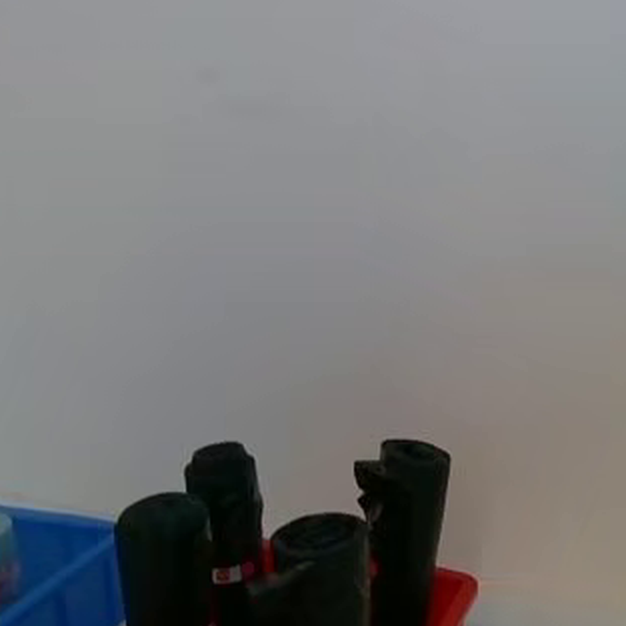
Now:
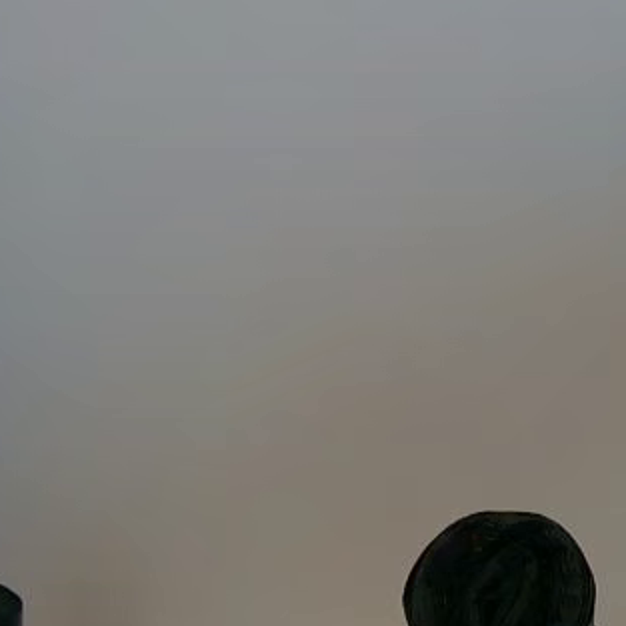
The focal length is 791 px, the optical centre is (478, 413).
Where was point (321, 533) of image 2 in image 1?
out of view
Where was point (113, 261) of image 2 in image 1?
[497, 212]
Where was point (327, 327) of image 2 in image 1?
out of view
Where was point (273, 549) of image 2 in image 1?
[599, 449]
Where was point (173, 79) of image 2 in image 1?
[560, 68]
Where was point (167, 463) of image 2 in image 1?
[521, 375]
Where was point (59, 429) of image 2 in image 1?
[440, 345]
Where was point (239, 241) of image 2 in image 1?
[599, 194]
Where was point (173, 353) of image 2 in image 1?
[536, 285]
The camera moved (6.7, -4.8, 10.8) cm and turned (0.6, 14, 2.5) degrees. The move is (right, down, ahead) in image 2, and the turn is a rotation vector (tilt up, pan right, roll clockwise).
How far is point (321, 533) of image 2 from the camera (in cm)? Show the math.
Match in image 1: out of view, so can't triangulate
Estimated depth ≈ 44.7 cm
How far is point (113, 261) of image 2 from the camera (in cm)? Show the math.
Match in image 1: (497, 212)
Lens distortion: small
Corrected for the turn = (497, 212) rotated by (-0.6, -14, -2.5) degrees = (292, 219)
Parallax in x = 292 - 113 = 179 px
Pixels from centre = 292 - 478 = -186 px
Depth = (focal length × move right - pixels from centre × move ahead) / parallax = (791 × 6.7 - (-186) × 10.8) / 179 = (5299.7 - (-2008.8)) / 179 = 7308.5 / 179 = 40.8 cm
